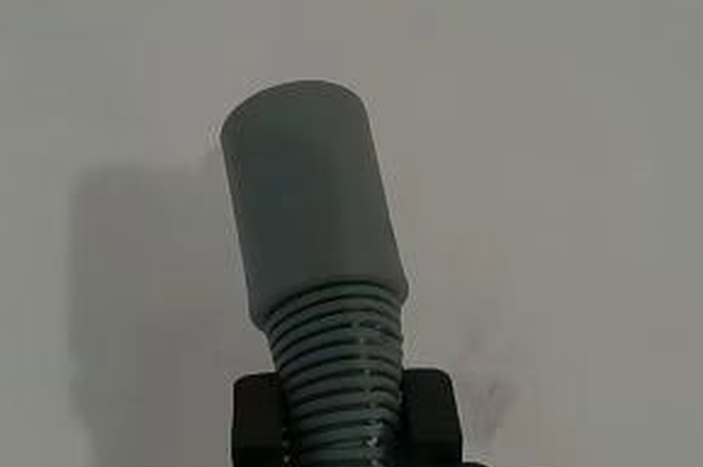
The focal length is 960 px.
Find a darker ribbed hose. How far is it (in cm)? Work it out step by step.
Location: (344, 397)
Opposite edges: (271, 351), (401, 334)
Span in the image = √((401 - 271)² + (351 - 334)²) = 131 px
True span ≈ 2.2 cm
Depth = focal length · true span / span in the image = 960 · 2.2 / 131 = 16.1 cm
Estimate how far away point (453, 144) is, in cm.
18.8
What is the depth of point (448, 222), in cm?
18.3
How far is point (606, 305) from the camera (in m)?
0.178
